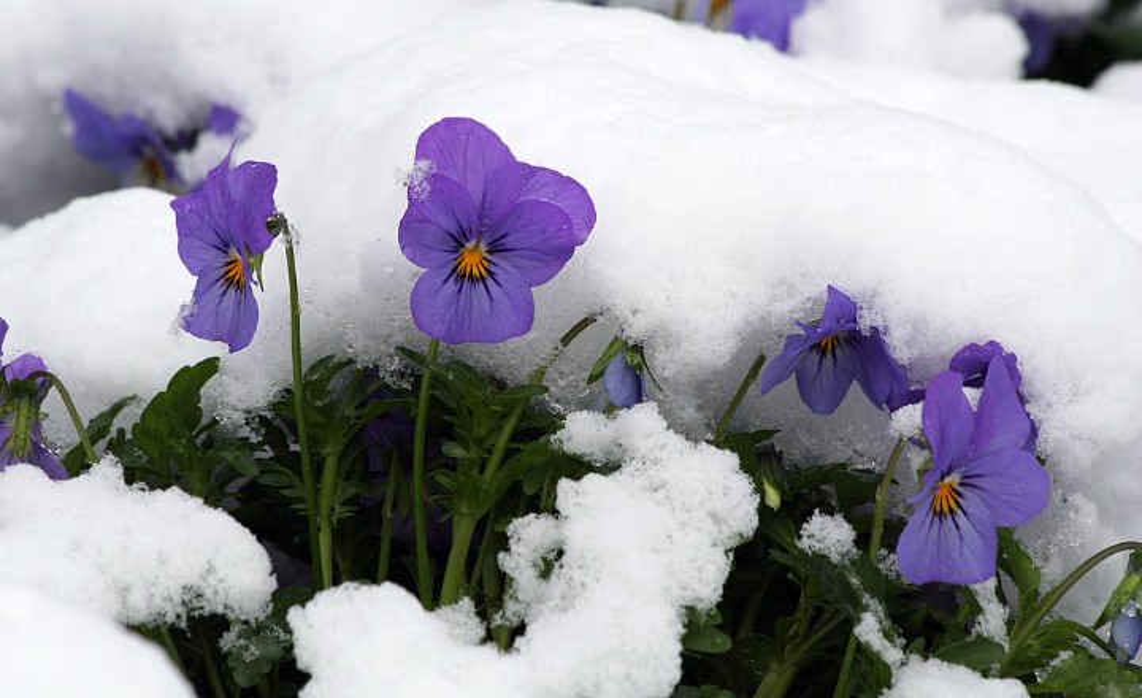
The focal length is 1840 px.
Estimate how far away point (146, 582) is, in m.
0.348
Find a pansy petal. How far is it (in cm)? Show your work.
Position in the image: (471, 306)
Endpoints: (410, 303), (533, 310)
Apparent size = √((533 - 410)² + (310 - 303)²) = 123 px
Physical size ≈ 2.5 cm
Distance from the camera = focal length × physical size / apparent size = 1840 × 2.5 / 123 = 37.4 cm
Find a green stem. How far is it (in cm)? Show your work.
Position in the image: (302, 405)
Endpoints: (283, 221), (318, 586)
Apparent size = √((318 - 283)² + (586 - 221)²) = 367 px
Physical size ≈ 7.6 cm
Distance from the camera = focal length × physical size / apparent size = 1840 × 7.6 / 367 = 38.1 cm
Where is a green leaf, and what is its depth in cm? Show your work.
Position in the image: (1019, 570)
Endpoints: (1004, 529), (1033, 606)
Apparent size = √((1033 - 1004)² + (606 - 529)²) = 82 px
Physical size ≈ 1.7 cm
Distance from the camera = focal length × physical size / apparent size = 1840 × 1.7 / 82 = 38.1 cm
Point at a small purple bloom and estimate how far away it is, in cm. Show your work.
Position in the image: (971, 481)
Endpoints: (947, 581), (1001, 357)
Apparent size = √((1001 - 947)² + (581 - 357)²) = 230 px
Physical size ≈ 4.5 cm
Distance from the camera = focal length × physical size / apparent size = 1840 × 4.5 / 230 = 36.0 cm
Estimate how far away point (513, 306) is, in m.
0.367
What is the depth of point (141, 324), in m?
0.436
